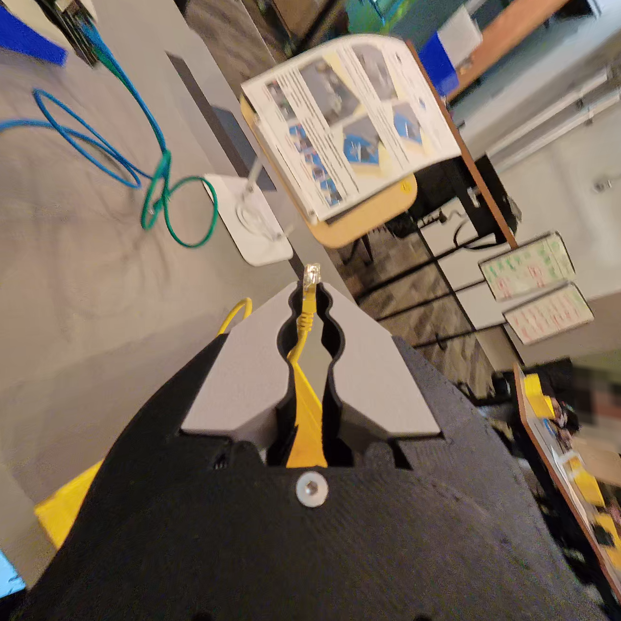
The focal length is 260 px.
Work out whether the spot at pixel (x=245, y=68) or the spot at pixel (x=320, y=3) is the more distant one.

the spot at pixel (x=320, y=3)

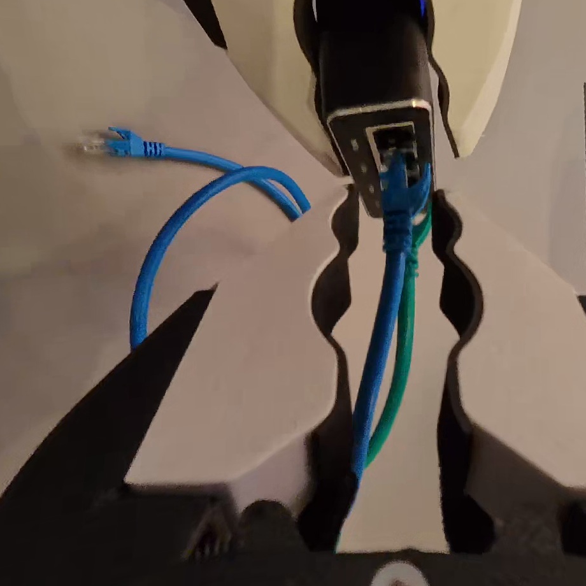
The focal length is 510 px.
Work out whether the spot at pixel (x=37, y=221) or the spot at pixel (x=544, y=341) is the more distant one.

the spot at pixel (x=37, y=221)

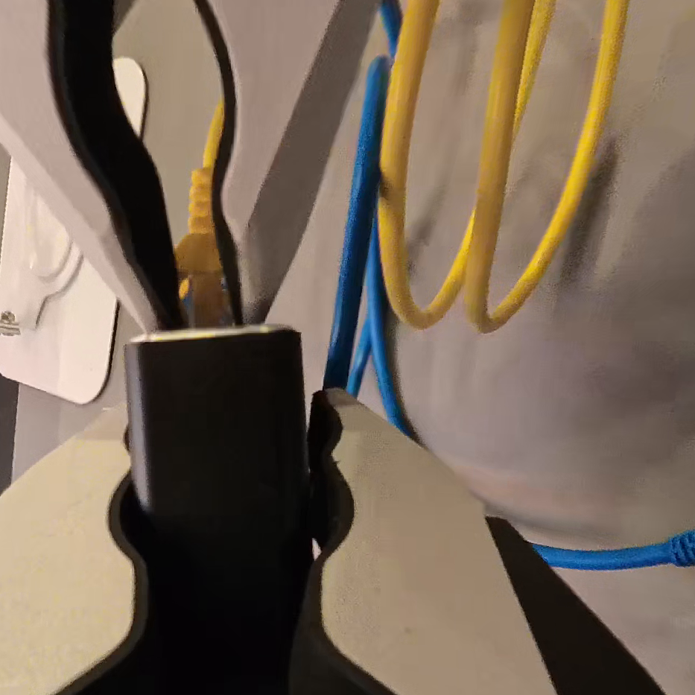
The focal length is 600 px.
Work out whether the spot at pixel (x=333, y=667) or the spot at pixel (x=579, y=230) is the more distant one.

the spot at pixel (x=579, y=230)

